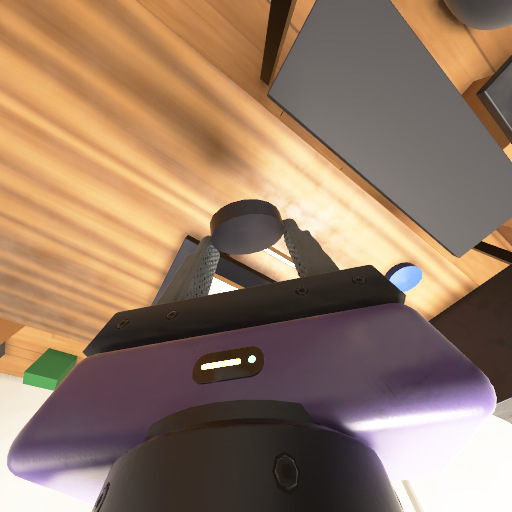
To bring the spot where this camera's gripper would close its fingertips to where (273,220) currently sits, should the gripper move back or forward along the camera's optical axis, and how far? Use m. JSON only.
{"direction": "back", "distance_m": 0.030}

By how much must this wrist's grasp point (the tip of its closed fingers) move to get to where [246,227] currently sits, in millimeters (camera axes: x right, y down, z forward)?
(-2, -6, -31)

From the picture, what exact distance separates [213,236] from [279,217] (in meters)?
0.059

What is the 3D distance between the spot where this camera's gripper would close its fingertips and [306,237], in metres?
0.068

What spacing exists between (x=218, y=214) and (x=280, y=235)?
62 millimetres

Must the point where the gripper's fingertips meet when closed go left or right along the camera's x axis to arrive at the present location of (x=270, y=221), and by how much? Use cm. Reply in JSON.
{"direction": "right", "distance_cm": 1.8}

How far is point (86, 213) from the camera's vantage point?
0.316m

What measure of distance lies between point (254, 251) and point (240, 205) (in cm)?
6.4

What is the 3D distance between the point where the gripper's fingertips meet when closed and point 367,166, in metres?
0.233

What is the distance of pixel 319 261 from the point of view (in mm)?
101

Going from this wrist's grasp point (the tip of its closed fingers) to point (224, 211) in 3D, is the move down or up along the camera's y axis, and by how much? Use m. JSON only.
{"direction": "up", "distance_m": 0.018}

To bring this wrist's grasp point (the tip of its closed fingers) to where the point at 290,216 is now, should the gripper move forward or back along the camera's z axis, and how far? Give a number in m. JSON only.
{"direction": "forward", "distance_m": 0.146}

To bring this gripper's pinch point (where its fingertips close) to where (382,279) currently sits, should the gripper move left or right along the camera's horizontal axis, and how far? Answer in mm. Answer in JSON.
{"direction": "right", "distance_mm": 51}

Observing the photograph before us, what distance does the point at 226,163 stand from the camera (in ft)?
0.943

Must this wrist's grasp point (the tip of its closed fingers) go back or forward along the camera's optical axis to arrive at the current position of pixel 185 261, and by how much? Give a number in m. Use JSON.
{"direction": "back", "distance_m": 0.045}

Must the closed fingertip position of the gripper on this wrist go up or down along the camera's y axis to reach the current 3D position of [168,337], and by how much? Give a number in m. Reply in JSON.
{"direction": "down", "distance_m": 0.045}

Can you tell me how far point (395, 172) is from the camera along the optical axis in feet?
0.944

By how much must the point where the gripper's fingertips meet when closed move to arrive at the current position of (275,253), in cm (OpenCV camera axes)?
(3.4, 1.4, 7.7)

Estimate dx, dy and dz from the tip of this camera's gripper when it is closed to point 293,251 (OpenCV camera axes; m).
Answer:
(0.033, 0.014, -0.051)

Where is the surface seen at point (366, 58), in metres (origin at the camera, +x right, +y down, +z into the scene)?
(0.134, -0.239, 0.226)
